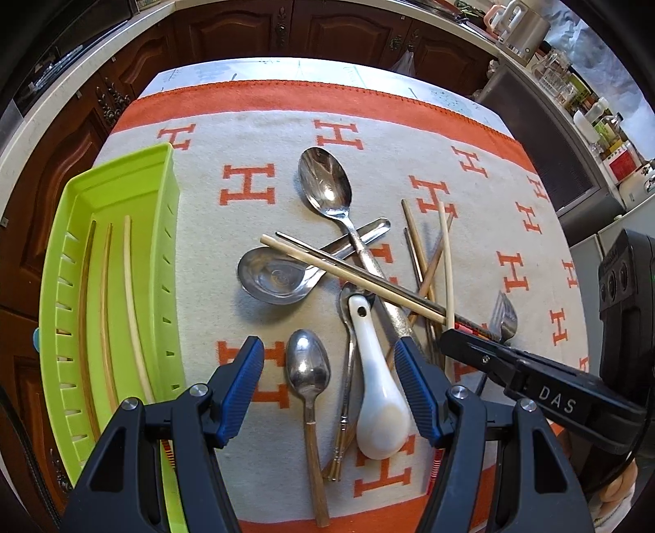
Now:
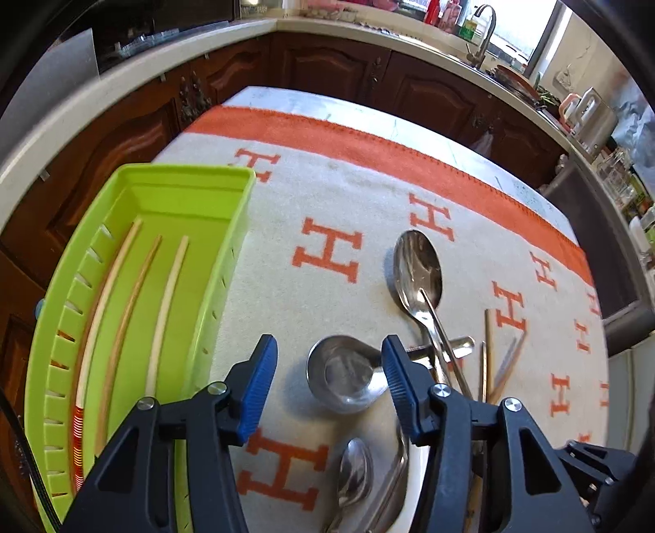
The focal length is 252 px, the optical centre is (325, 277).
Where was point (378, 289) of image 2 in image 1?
[295, 203]
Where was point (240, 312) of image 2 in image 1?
[187, 254]
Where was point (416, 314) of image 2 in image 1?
[328, 212]
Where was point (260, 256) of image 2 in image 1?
[194, 207]
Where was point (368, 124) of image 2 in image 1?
[272, 72]
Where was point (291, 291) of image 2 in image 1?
[223, 225]
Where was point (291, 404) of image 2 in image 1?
[243, 313]
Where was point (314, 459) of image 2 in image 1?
[274, 357]
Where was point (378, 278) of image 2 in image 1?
[293, 194]
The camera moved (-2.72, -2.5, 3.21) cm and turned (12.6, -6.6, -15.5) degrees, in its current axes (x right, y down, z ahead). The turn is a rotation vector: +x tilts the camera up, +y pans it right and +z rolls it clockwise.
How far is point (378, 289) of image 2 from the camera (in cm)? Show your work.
In image 1: (295, 203)
Lens distortion: small
Without the rotation = (295, 203) rotated by (-12.6, 6.6, 15.5) degrees = (337, 259)
Shift in x = 337 - 378 = -41 px
Pixels from centre = 337 - 325 = 12 px
Depth = (focal length * move right - pixels from centre * move ahead) / shift = (252 * (-2.72) - 12 * 3.21) / (-41) = (-685.44 - 38.52) / (-41) = -723.96 / (-41) = 17.7 cm
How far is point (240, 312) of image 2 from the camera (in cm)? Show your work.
In image 1: (187, 254)
Lens distortion: too large to triangulate
Depth by eye: about 14.8 cm
